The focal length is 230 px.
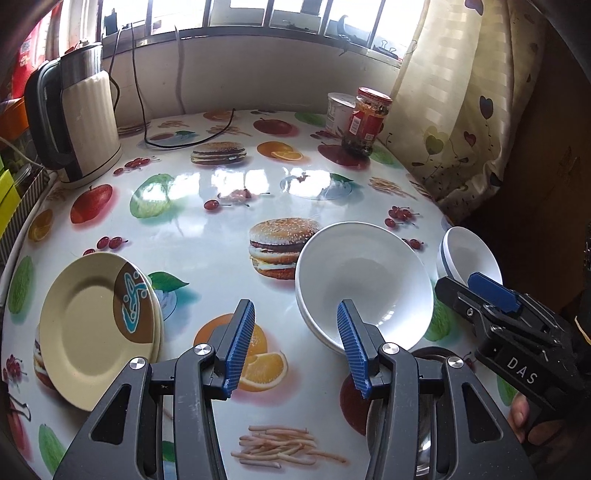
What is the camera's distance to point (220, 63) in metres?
0.38

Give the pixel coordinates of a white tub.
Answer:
(340,111)

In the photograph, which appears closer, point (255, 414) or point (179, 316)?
point (255, 414)

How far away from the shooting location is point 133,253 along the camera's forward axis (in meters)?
0.21

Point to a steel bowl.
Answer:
[425,425]

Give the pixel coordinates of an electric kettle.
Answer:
(74, 122)

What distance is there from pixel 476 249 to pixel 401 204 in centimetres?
14.6

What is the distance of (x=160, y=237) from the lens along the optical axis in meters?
0.23

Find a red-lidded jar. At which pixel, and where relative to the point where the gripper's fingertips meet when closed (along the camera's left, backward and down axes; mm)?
(366, 122), offset (-130, -217, -260)

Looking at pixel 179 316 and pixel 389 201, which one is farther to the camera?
pixel 389 201

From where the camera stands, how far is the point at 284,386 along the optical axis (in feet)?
0.54

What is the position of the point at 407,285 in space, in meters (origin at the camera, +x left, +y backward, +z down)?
(-0.096, -0.174, 0.032)

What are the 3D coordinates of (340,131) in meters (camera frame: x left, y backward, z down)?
(-0.099, -0.437, -0.251)

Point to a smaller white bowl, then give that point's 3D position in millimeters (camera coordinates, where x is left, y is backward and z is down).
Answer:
[467,259], at (-236, -242, 15)

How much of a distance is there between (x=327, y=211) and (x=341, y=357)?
7.23 inches

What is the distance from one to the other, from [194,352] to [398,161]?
0.52 meters

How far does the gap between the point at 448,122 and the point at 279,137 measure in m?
0.41

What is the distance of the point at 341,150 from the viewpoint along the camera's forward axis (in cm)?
41.4

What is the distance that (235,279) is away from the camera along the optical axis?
0.704 ft

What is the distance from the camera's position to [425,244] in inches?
11.55

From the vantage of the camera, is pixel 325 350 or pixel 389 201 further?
pixel 389 201

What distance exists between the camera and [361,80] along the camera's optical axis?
48.0cm
